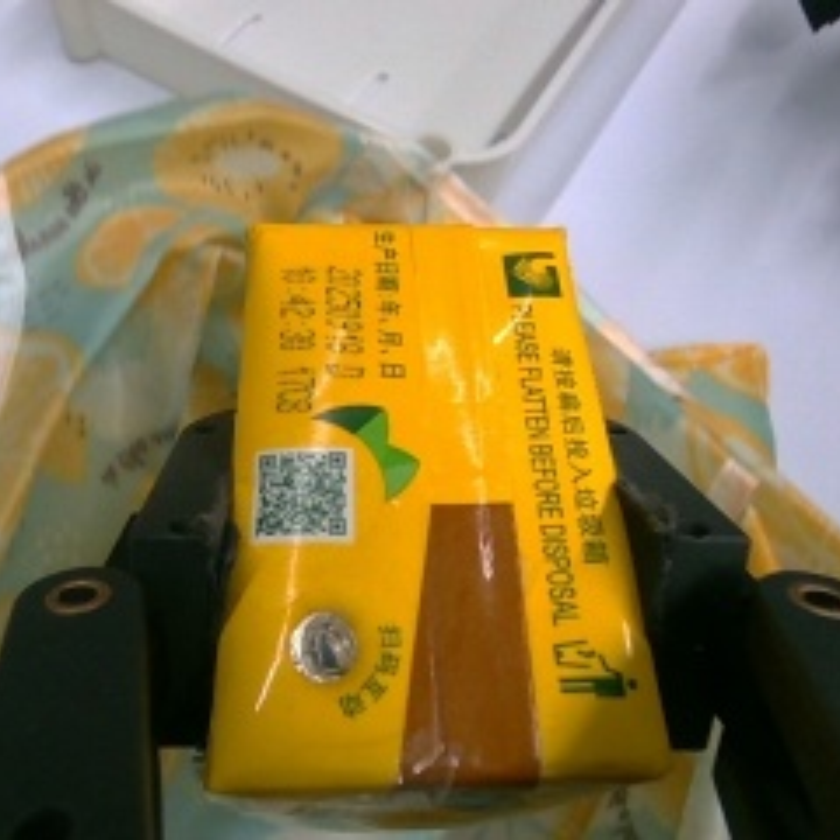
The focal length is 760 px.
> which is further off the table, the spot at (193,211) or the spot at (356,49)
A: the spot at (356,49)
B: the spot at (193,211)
B: the spot at (193,211)
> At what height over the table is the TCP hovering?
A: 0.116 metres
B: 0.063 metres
A: 0.116 metres
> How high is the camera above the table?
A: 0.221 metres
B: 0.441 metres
A: 0.221 metres
